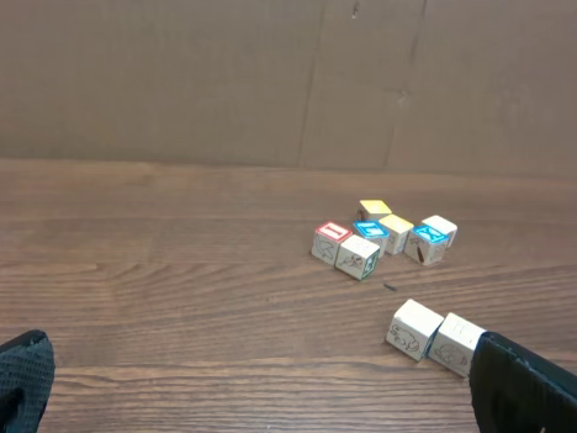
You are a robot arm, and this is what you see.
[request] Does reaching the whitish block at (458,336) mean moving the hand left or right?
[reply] right
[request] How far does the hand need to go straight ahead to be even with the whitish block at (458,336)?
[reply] 16.0 centimeters
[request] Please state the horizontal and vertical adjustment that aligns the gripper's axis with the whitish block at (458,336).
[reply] 15.4 centimeters to the right; 14.5 centimeters down
